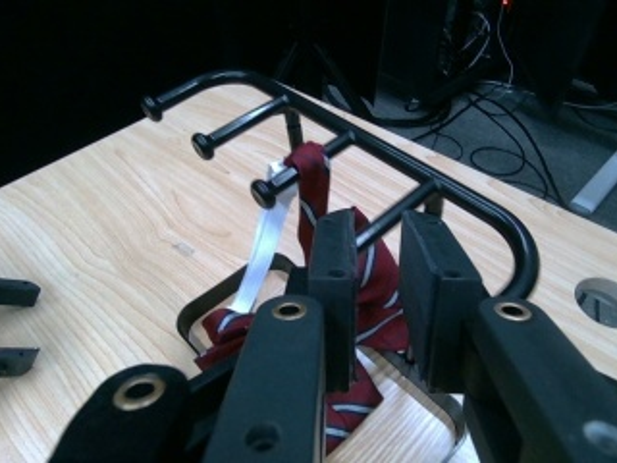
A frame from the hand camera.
### Find a top bar. Give the pixel, then the depth in m.
(x=473, y=207), 0.145m

### At which pixel can you see a white strip, and how far away, in m?
(x=267, y=240), 0.230m

